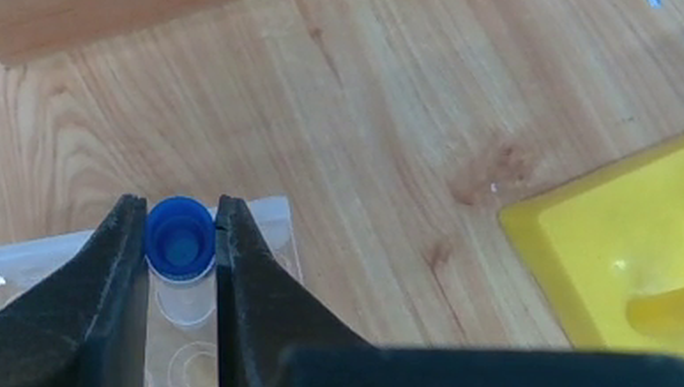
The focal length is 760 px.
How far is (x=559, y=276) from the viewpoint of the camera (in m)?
0.22

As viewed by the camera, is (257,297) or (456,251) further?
(456,251)

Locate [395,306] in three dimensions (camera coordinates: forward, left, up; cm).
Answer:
(22.1, -1.3, -3.1)

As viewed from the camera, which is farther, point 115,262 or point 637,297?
point 637,297

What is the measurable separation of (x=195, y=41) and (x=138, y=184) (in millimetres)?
48

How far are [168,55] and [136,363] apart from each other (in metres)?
0.14

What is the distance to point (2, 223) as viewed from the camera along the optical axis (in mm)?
210

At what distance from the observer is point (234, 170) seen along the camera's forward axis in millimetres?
223

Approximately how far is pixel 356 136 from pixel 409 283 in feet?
0.15

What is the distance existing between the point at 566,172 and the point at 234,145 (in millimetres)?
98

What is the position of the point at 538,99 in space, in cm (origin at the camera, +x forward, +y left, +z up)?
(24.1, -5.8, 2.9)

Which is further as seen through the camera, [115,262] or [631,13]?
[631,13]

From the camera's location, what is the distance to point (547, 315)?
22.6cm

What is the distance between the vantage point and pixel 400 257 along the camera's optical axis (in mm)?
224

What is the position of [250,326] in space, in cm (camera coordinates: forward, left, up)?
(8.5, 1.0, -1.5)

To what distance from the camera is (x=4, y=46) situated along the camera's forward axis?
207 millimetres

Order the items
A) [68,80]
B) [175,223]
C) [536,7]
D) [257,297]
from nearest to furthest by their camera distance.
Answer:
[257,297], [175,223], [68,80], [536,7]

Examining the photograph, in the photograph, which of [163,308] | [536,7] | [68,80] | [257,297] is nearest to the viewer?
[257,297]

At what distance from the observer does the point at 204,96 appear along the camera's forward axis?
22.7cm

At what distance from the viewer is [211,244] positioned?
0.411 ft

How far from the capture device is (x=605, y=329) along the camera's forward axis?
214 millimetres

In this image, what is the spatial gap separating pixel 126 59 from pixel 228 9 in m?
0.04
